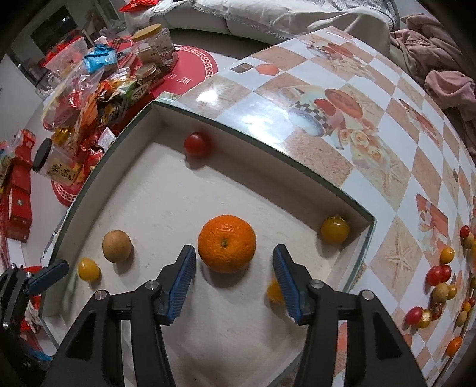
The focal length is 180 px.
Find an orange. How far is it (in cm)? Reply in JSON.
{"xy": [227, 239], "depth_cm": 10.2}
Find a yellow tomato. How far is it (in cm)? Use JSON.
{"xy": [334, 229], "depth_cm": 11.1}
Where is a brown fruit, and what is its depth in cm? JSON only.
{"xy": [116, 242], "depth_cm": 11.3}
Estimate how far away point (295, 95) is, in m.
0.168
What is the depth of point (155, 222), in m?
0.139
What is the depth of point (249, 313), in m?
0.115
